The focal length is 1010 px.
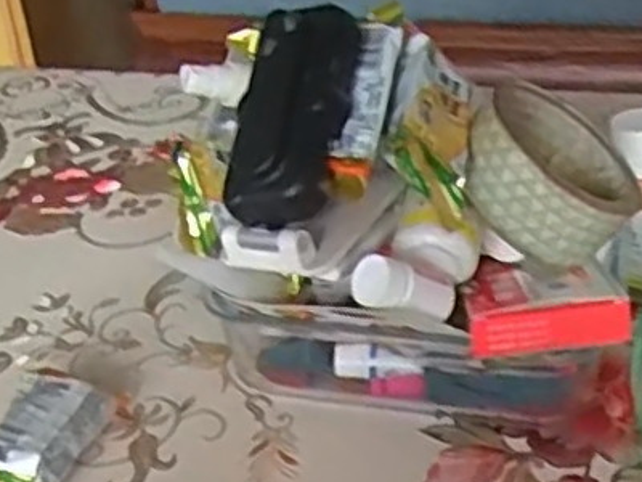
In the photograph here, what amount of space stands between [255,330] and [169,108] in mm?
399

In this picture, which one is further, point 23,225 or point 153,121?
point 153,121

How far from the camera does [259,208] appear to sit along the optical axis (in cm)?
45.5

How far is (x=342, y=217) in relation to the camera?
47.8 centimetres

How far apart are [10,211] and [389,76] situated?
0.395 metres

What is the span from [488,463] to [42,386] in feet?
0.777

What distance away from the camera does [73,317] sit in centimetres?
63.7

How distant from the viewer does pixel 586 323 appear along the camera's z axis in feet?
1.475

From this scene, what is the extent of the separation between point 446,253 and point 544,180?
57mm

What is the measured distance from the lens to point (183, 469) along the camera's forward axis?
51.7 cm

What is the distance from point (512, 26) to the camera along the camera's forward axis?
140.8 cm

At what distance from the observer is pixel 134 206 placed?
75.2 cm

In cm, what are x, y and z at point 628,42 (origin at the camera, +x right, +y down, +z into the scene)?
(41.6, -26.8, 136.1)

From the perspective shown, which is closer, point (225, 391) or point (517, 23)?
point (225, 391)

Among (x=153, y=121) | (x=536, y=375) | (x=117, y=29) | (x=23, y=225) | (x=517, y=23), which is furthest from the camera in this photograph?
(x=117, y=29)

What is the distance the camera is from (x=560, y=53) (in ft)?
4.557

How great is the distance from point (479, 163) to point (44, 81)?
617 millimetres

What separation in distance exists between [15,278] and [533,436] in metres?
0.359

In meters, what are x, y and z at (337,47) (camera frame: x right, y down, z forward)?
(0.008, -0.089, 0.465)

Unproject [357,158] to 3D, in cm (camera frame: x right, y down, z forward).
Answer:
(1.6, -3.7, 45.1)

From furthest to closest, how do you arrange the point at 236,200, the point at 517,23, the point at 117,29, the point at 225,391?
the point at 117,29 → the point at 517,23 → the point at 225,391 → the point at 236,200

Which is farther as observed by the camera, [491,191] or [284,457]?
[284,457]

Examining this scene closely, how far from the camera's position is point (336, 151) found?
1.480 ft
